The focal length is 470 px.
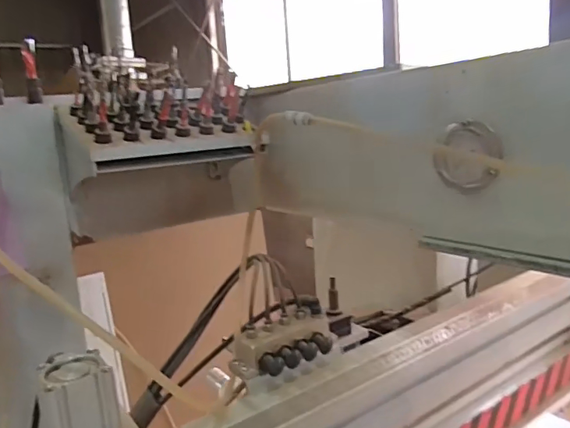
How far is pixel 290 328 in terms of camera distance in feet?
1.884

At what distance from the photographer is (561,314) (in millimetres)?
860

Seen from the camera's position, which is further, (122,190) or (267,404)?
(122,190)

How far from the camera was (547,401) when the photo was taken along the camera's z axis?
33.53 inches

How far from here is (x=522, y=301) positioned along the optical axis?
764 mm

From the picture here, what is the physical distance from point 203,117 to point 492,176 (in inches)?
14.13

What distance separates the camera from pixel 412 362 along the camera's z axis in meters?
0.613

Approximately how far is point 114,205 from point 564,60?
0.578 meters

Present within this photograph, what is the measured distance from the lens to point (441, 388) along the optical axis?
0.657m

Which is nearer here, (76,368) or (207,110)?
(76,368)

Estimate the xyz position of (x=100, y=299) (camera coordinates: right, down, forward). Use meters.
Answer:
(-0.662, 0.306, 1.659)

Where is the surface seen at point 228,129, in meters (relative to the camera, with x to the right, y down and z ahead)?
(-0.078, -0.117, 0.651)

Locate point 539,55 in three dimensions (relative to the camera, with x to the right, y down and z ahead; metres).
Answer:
(0.236, -0.148, 0.459)

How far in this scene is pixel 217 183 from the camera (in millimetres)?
792

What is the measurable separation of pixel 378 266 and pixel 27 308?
790mm

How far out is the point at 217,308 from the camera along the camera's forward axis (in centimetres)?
69.3

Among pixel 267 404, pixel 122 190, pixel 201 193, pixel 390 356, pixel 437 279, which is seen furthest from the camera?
pixel 437 279

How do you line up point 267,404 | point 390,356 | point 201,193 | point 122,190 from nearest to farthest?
point 267,404, point 390,356, point 122,190, point 201,193

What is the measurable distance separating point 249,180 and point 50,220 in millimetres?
327

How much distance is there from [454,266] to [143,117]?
0.868m

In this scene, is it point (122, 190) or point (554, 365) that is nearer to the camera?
point (122, 190)

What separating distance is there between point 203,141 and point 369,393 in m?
0.368

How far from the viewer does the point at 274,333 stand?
0.558m
